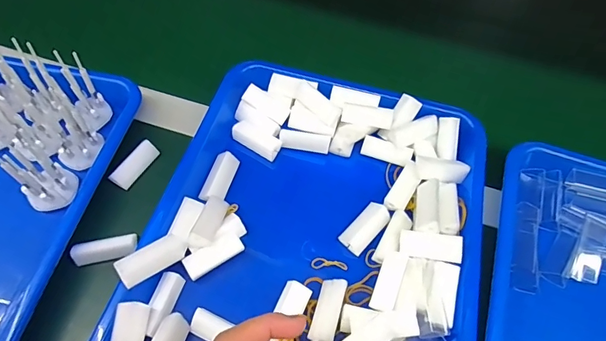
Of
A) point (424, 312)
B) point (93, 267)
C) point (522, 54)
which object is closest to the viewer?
point (424, 312)

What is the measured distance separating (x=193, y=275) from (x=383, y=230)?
15.5 cm

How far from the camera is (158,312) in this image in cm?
28.8

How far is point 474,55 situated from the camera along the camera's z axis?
40.40 inches

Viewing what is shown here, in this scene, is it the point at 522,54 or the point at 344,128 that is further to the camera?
the point at 522,54

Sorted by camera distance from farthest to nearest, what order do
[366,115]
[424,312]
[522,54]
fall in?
1. [522,54]
2. [366,115]
3. [424,312]

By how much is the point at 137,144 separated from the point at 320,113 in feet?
0.552

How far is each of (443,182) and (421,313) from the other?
0.111 meters

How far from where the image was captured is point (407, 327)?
279mm

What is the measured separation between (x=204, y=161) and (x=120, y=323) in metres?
0.144

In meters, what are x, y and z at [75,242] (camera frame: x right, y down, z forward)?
(-0.176, 0.056, 0.318)

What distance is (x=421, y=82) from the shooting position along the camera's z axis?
1093 mm

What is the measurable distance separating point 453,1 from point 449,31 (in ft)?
0.228

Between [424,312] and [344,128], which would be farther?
[344,128]

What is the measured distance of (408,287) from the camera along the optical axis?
0.307m

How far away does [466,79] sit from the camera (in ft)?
3.410

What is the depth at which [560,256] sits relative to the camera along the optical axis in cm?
33.6

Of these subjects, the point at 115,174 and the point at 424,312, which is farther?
the point at 115,174

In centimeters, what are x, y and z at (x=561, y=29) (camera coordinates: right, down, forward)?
(57.1, -31.1, 91.3)

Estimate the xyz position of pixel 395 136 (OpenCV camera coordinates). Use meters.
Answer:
(0.083, -0.031, 0.369)

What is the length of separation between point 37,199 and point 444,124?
13.86 inches

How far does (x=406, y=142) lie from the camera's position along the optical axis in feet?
1.213

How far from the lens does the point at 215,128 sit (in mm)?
374
